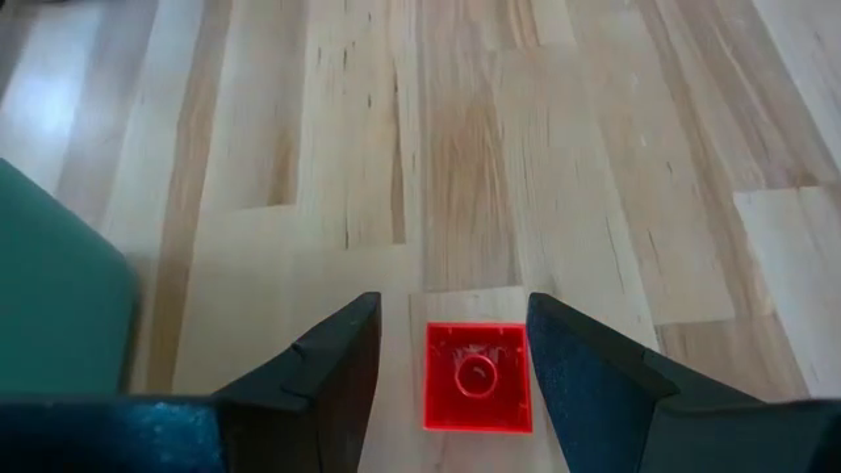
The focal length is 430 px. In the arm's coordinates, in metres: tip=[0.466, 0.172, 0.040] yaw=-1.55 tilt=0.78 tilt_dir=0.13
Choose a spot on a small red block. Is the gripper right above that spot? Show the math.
Small red block: at (477, 394)
Spot straight below the gripper: (465, 335)
Error right in the picture ≈ 0.003 m
Error up in the picture ≈ -0.017 m
Picture right, in the arm's axes = (cos(yaw), sin(yaw)) = (cos(-1.55), sin(-1.55)) = (0.021, -1.000)
Picture up, in the arm's axes = (-sin(yaw), cos(yaw)) = (1.000, 0.021)
Move = error right * picture right + error up * picture up = 0.003 * (0.021, -1.000) + (-0.017) * (1.000, 0.021) = (-0.017, -0.003) m
Goal = tip + move = (0.466, 0.172) + (-0.017, -0.003) = (0.449, 0.169) m
Distance to move = sqrt((-0.017)^2 + (-0.003)^2) = 0.017 m
Lined up (within 0.02 m)? 0.017 < 0.02, so yes
